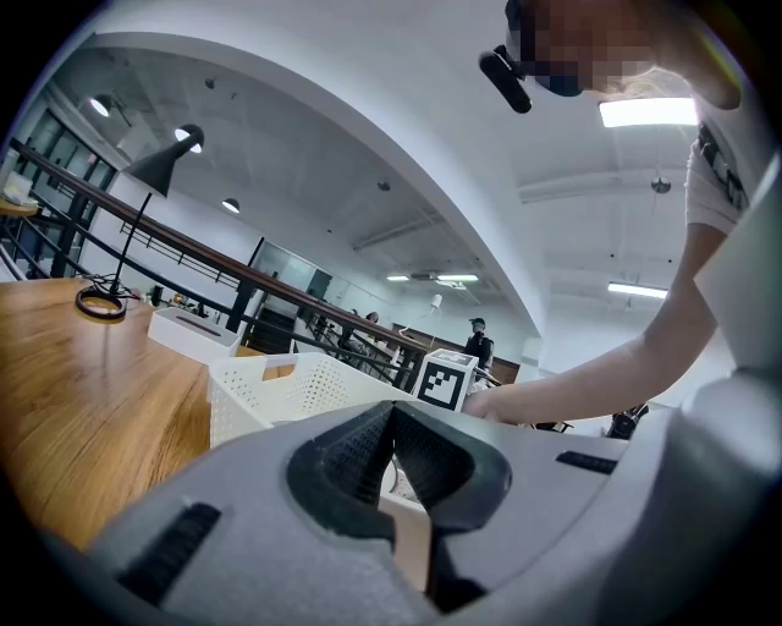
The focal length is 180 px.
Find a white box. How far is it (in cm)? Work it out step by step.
Position in the image: (446, 374)
Edges: (420, 369), (470, 386)
Size in pixels = √((470 − 420)² + (386 − 369)²) = 53 px
Real size ≈ 6.7 cm
Distance from the camera = focal length × real size ÷ size in pixels = 180 × 6.7 ÷ 53 = 22.8 cm
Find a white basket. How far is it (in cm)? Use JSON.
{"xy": [291, 399], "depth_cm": 27.8}
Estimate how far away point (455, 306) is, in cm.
526.5
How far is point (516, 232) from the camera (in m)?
2.153
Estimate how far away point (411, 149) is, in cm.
105.8
